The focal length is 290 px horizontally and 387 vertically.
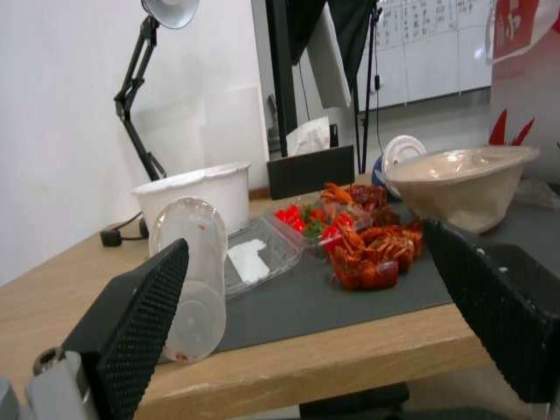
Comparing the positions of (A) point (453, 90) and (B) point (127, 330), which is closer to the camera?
(B) point (127, 330)

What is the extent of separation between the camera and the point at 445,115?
2970mm

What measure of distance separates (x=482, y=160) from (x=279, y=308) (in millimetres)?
334

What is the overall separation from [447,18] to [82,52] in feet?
9.16

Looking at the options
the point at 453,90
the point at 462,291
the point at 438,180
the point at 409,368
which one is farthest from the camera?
the point at 453,90

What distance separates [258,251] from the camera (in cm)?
40.1

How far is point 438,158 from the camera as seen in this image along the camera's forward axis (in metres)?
0.42

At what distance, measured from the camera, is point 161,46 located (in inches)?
30.44

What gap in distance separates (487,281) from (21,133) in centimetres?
108.1

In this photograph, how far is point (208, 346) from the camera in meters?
0.23

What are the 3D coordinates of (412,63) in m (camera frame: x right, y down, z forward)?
(1.160, -1.012, 2.528)

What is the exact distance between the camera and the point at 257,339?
240 millimetres

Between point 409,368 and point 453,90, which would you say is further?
point 453,90

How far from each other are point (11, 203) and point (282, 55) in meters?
0.88

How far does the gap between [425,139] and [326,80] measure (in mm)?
2003

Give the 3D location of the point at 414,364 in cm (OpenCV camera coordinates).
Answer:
(9.5, 8.0, 20.4)

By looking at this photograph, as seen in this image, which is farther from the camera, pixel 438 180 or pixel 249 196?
pixel 249 196

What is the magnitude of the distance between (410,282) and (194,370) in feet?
0.67

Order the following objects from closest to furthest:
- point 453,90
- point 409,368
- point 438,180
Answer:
point 409,368
point 438,180
point 453,90

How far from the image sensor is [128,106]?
697mm

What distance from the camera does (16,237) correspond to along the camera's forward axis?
0.83 m

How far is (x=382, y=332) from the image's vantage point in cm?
22.3

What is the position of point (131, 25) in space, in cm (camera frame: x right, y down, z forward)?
(-41.1, -38.6, 76.1)
